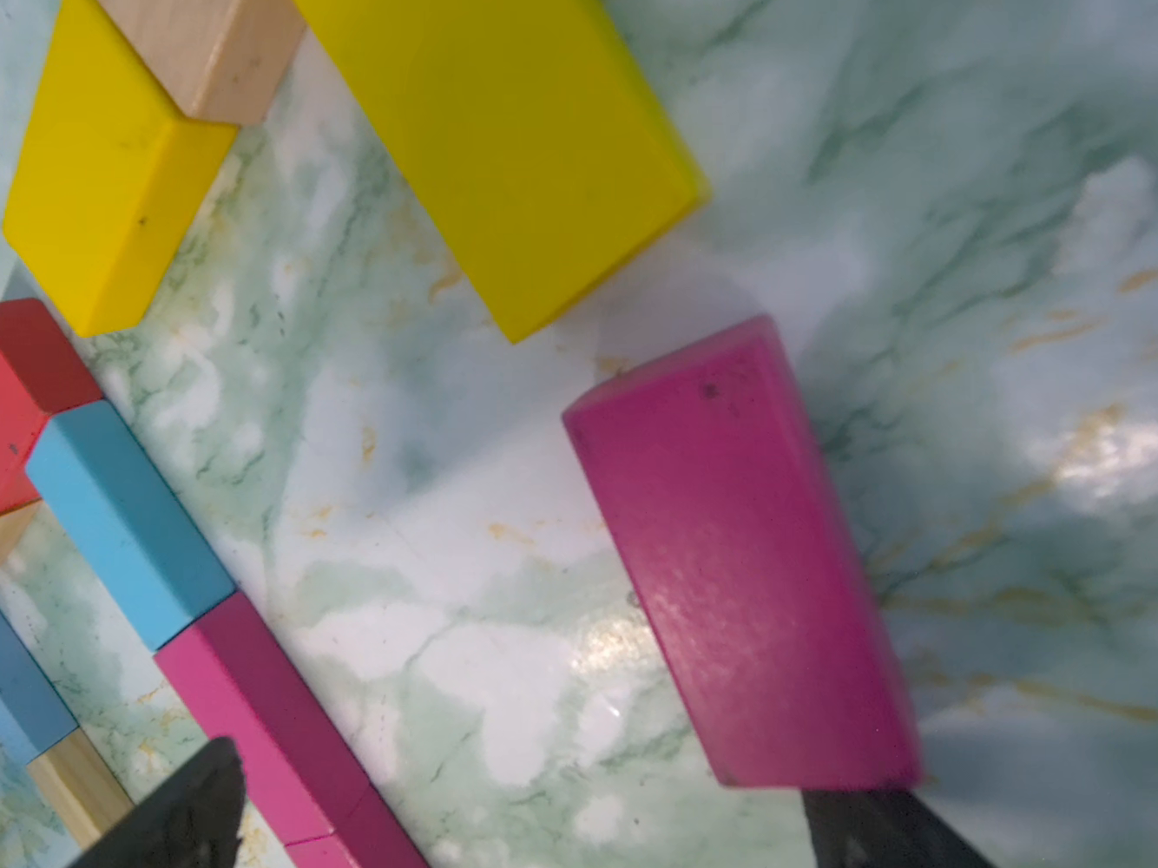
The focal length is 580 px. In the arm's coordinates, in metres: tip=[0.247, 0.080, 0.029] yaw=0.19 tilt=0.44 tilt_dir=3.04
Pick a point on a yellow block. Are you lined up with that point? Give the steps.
Yellow block: pixel (500, 126)
Spot straight below the gripper: (560, 673)
Gap right in the image ≈ -0.004 m
Gap up in the image ≈ 0.088 m
Image right, in the arm's axes = (cos(yaw), sin(yaw)) = (cos(0.19), sin(0.19)) = (0.982, 0.189)
Image up, in the arm's axes = (-sin(yaw), cos(yaw)) = (-0.189, 0.982)
Move = gap right × image right + gap up × image up = -0.004 × (0.982, 0.189) + 0.088 × (-0.189, 0.982) = (-0.021, 0.086) m
New position = tip + move = (0.247, 0.080) + (-0.021, 0.086) = (0.226, 0.166) m
Length of the move = √((-0.021)² + 0.086²) = 0.089 m
Lined up (within 0.02 m)? 0.089 ≥ 0.02, so no
